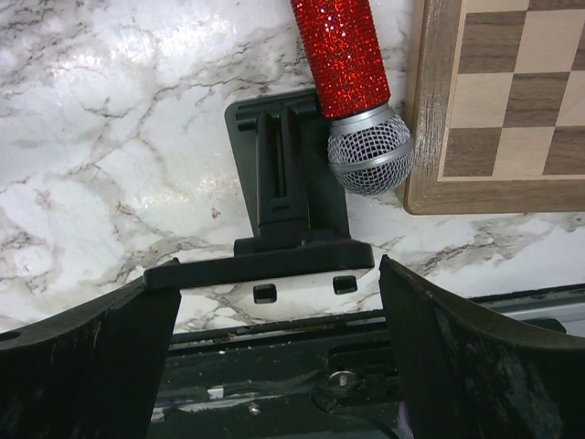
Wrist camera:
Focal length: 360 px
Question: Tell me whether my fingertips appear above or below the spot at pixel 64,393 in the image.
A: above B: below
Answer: A

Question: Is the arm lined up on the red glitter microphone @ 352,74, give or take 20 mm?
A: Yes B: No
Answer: B

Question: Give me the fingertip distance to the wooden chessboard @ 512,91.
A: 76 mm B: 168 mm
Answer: B

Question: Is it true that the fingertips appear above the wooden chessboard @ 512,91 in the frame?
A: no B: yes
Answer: A

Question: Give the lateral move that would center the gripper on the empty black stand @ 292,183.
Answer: Right by 5 mm

